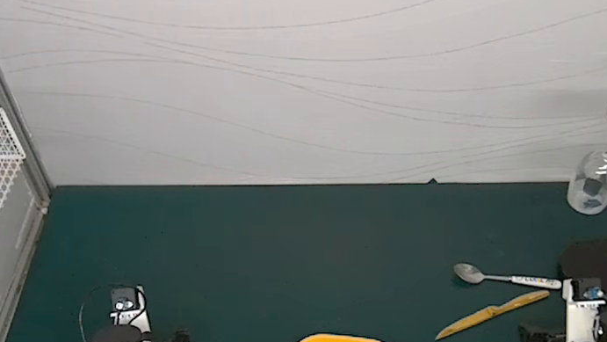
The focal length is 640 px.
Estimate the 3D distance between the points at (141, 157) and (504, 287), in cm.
70.2
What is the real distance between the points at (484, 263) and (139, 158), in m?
0.665
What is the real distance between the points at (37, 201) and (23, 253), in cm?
11.3
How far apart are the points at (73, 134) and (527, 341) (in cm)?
86.5
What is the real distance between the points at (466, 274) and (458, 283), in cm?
2.0
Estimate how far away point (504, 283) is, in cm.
110.6
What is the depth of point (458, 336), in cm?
103.3
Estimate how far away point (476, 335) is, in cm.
103.5
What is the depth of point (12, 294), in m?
1.146
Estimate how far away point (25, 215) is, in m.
1.223
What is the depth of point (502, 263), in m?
1.128
